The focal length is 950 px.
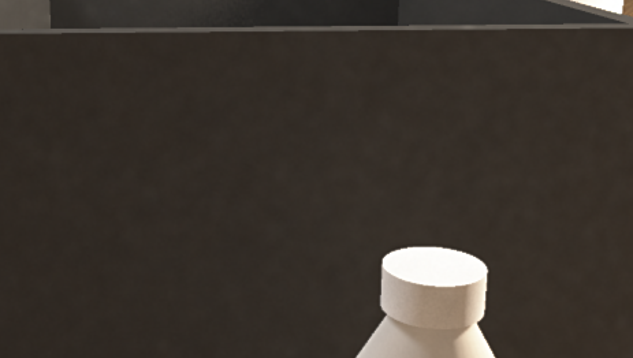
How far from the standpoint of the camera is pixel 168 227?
378 millimetres

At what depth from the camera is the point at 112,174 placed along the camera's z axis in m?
0.367

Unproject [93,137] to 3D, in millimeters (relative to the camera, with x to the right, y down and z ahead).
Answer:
(-86, -16, 362)

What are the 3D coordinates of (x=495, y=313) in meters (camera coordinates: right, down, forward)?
(0.075, 0.057, 0.412)

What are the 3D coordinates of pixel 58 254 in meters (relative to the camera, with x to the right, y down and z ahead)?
(-0.103, 0.030, 0.373)

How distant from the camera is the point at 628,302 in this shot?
16.55 inches

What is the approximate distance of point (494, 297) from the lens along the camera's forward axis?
41.0 centimetres

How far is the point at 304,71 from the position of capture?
0.368 m

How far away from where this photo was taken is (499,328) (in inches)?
16.31

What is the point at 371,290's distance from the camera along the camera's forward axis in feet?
1.311

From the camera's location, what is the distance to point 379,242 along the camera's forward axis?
0.394 metres

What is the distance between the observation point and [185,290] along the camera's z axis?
38.7 cm
